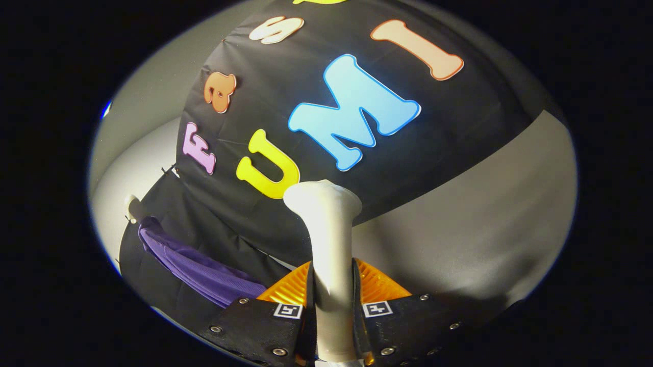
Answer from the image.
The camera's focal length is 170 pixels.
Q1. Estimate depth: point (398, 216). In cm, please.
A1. 27.1

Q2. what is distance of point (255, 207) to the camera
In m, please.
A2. 0.831

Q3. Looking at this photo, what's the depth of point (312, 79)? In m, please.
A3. 0.386

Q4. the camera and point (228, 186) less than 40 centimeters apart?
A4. No

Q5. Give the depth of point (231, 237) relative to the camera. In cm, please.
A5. 92.9

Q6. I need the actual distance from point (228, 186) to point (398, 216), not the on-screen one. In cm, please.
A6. 87.6

